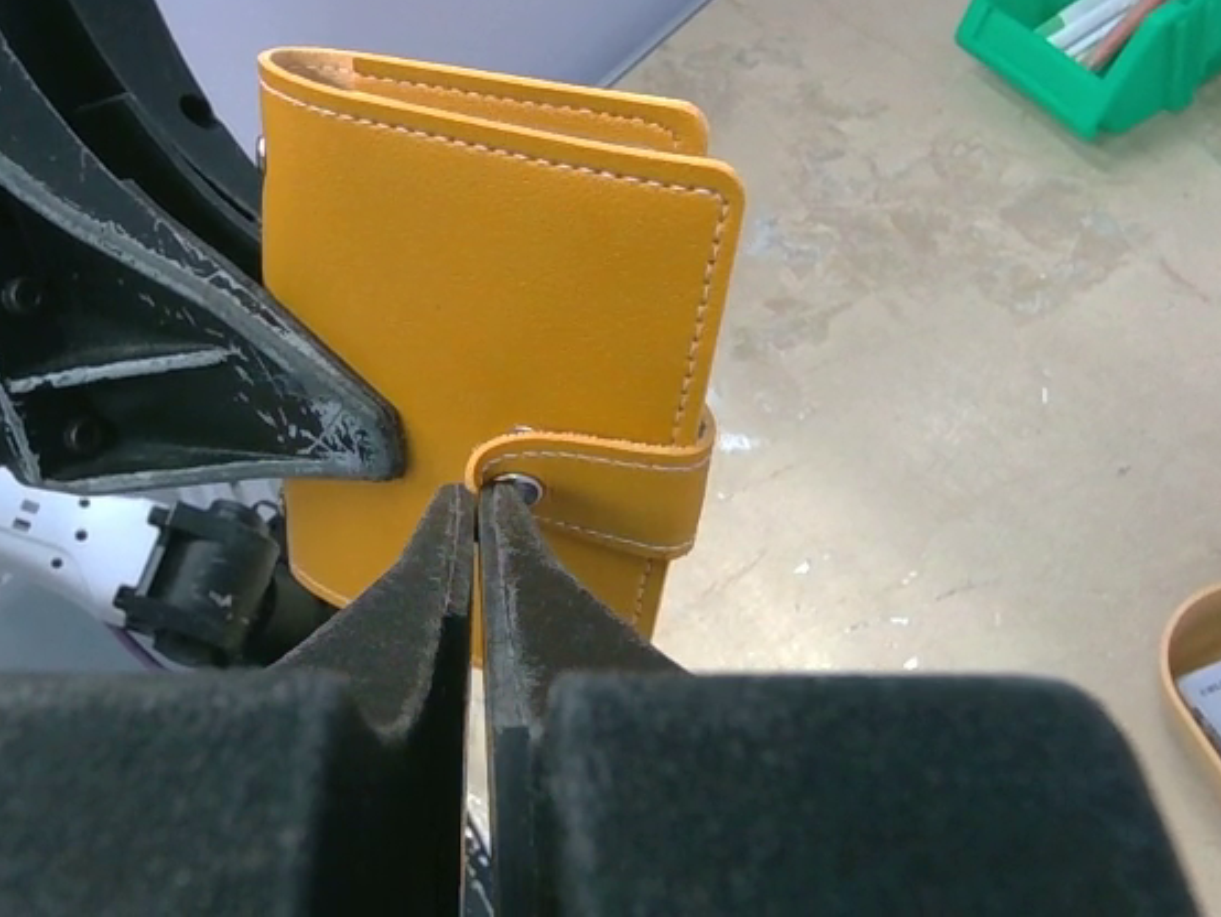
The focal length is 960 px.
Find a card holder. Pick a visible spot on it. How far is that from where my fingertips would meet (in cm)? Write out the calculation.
Where the fingertips would meet: at (476, 501), depth ≈ 15.0 cm
Card holder: at (505, 212), depth ≈ 13.9 cm
Forward = object depth − fingertip depth = 13.9 − 15.0 = -1.1 cm
Right of the fingertips ≈ 0.4 cm
Down from the fingertips ≈ -4.3 cm
Distance = √(forward² + right² + down²) = √((-1.1)² + 0.4² + (-4.3)²) = 4.5 cm
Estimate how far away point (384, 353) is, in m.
0.158
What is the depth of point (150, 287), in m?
0.169
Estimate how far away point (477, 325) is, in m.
0.149
